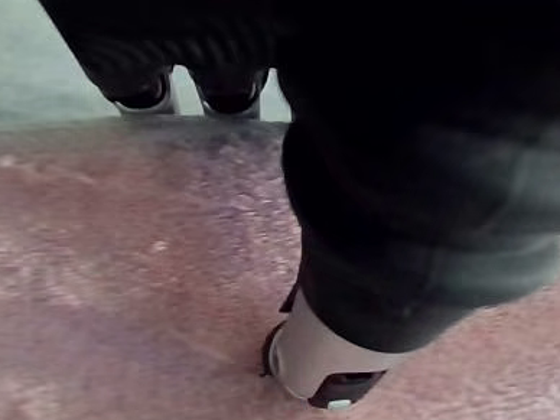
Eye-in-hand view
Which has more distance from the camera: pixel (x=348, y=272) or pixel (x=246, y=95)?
In terms of distance to the camera, between pixel (x=246, y=95) and pixel (x=348, y=272) the larger belongs to pixel (x=246, y=95).

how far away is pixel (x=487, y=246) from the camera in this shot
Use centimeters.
The depth of pixel (x=487, y=246) is 6.0cm.

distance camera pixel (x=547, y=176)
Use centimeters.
Pixel (x=547, y=176) appears at a camera distance of 5.2cm.

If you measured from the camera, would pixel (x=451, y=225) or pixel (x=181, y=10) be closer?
Out of pixel (x=451, y=225) and pixel (x=181, y=10), closest to the camera is pixel (x=451, y=225).

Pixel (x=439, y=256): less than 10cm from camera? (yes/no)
yes

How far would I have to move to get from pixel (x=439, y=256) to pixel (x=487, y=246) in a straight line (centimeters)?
From pixel (x=439, y=256) to pixel (x=487, y=246) it is 0.6cm.

